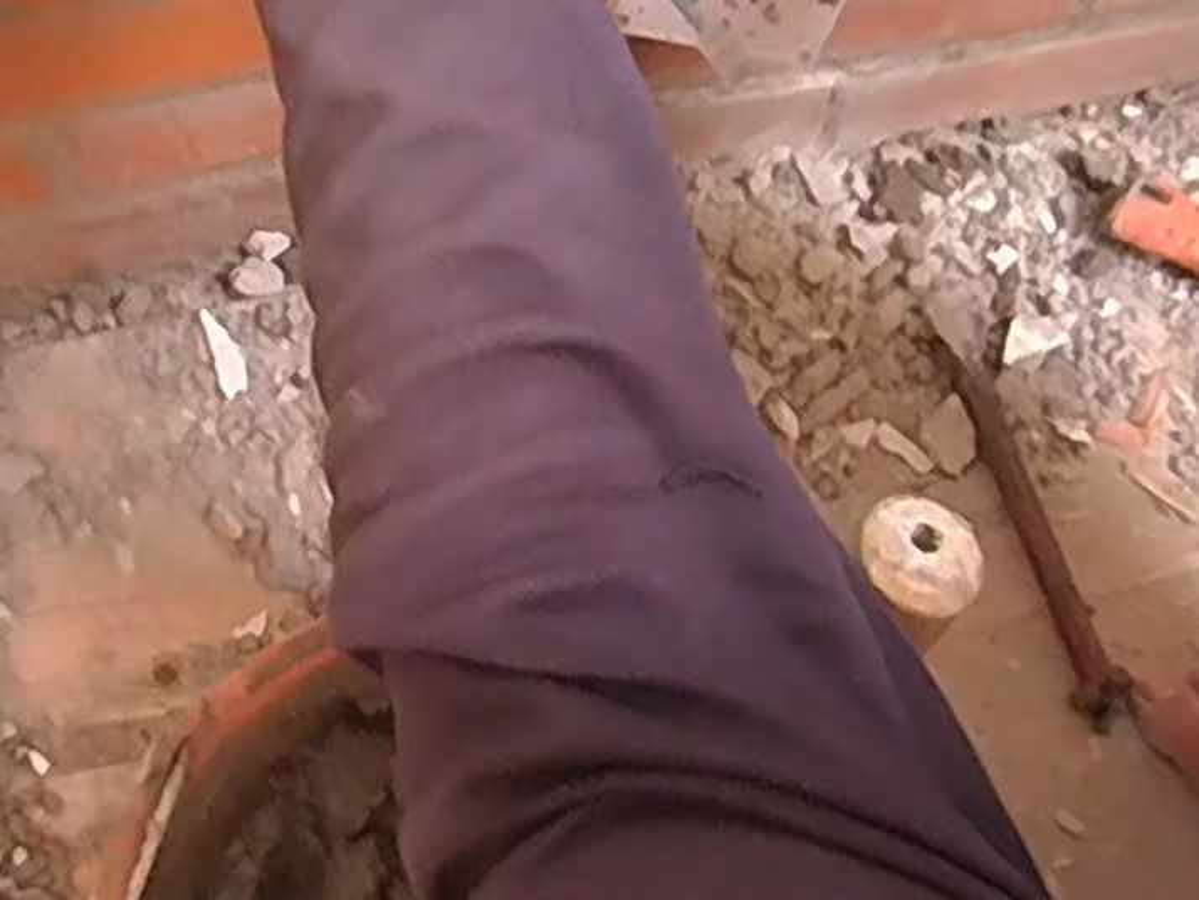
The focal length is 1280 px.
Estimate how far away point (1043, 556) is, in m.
0.602
